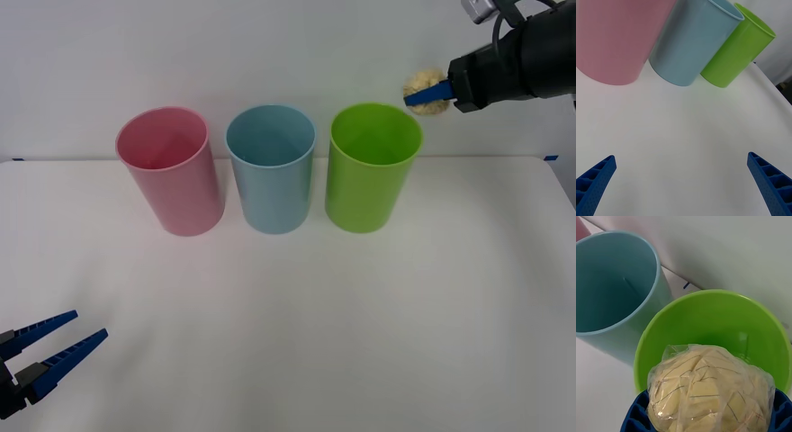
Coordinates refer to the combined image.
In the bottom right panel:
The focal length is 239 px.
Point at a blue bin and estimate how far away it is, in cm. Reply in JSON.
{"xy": [609, 288], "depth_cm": 44.1}
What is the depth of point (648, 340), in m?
0.28
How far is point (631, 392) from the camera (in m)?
0.46
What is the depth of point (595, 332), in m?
0.28
